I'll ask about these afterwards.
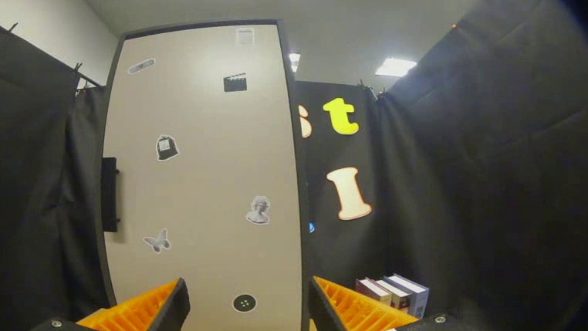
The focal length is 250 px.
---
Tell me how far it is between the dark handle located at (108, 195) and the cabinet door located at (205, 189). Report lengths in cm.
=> 17.1 cm
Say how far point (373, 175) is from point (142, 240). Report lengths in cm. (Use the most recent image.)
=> 97.7 cm
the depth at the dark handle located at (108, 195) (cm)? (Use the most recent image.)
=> 32.1 cm
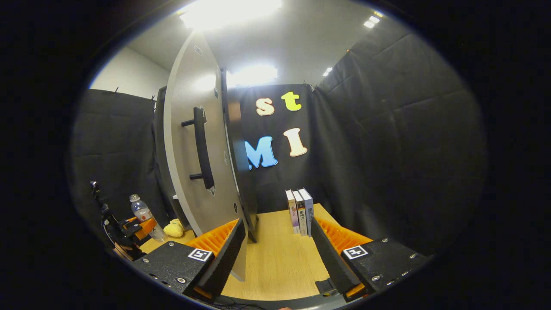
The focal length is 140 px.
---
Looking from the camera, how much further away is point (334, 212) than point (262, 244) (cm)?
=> 50.6 cm
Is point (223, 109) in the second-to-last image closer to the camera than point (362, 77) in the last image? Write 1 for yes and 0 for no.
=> 1
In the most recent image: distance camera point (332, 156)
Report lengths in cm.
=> 103.7 cm
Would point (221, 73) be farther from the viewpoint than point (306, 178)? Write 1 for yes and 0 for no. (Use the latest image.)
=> 0
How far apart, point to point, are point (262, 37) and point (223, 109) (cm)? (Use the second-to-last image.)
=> 19.9 cm
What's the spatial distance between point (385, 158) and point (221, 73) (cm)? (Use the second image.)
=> 86.8 cm
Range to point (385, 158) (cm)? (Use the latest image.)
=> 53.0 cm
